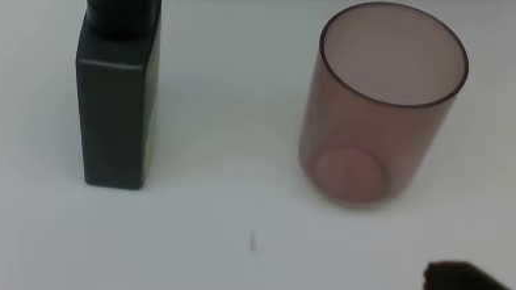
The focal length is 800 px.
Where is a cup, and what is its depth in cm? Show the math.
Position in the image: (391, 67)
Endpoints: (321, 189), (418, 11)
Size in pixels = √((418 - 321)² + (189 - 11)²) = 203 px
Actual size ≈ 10.6 cm
Depth = focal length · actual size / size in pixels = 800 · 10.6 / 203 = 41.8 cm
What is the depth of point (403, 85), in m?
0.411
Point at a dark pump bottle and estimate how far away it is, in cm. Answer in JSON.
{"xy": [117, 57], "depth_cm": 36.6}
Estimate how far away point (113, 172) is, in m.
0.430
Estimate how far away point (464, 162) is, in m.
0.459
